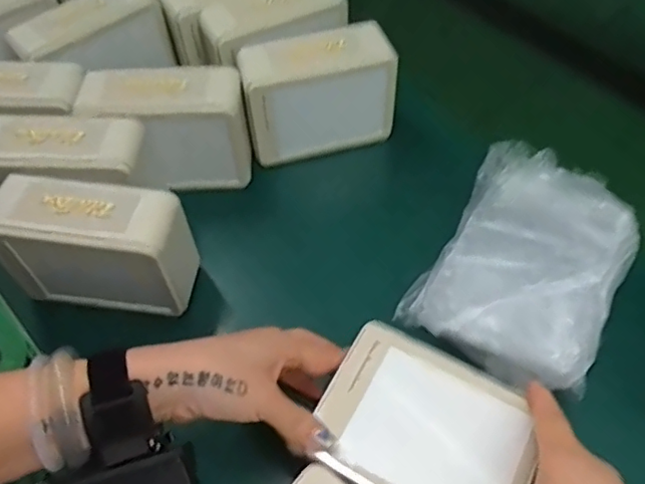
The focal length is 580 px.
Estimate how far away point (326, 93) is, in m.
0.528
